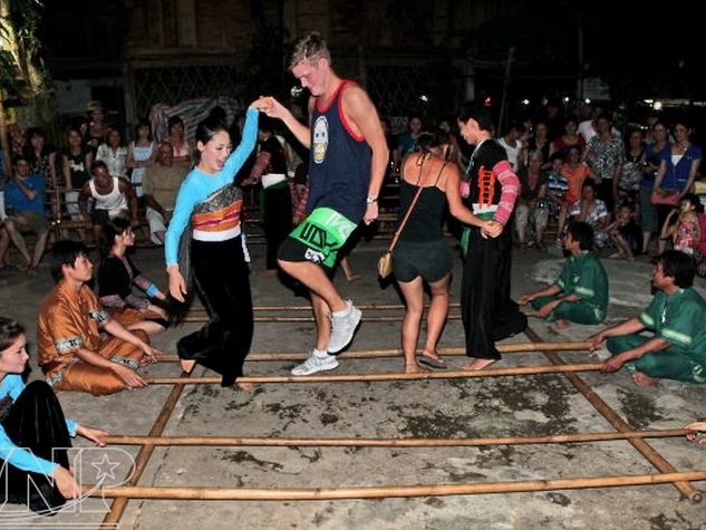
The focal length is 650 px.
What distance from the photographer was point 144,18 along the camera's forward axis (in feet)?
46.4

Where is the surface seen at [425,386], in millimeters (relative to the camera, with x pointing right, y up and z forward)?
(538, -901, 4820)

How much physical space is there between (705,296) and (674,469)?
165 inches

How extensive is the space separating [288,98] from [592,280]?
989cm

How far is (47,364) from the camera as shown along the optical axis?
15.5 ft

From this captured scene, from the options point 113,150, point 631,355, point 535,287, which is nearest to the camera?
point 631,355

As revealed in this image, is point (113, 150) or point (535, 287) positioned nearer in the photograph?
point (535, 287)

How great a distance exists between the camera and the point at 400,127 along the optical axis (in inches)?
584

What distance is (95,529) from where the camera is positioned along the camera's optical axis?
3.28m

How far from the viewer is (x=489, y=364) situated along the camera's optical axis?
507cm

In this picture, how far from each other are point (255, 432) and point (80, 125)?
360 inches

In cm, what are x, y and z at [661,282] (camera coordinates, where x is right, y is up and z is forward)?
(224, -13, 466)

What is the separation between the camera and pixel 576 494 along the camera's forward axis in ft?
11.5

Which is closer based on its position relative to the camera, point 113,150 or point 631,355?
point 631,355

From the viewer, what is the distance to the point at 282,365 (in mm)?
5343

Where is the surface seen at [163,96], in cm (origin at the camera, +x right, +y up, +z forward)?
(-413, 367, 1439)

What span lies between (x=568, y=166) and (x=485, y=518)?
7.01m

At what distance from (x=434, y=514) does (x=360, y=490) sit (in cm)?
45

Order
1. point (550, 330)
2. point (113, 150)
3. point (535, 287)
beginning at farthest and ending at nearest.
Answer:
point (113, 150) → point (535, 287) → point (550, 330)

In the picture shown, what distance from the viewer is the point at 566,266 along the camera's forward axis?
19.9ft

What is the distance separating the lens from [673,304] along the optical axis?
4673mm

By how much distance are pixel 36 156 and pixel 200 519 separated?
7912mm

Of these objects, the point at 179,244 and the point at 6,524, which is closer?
the point at 6,524
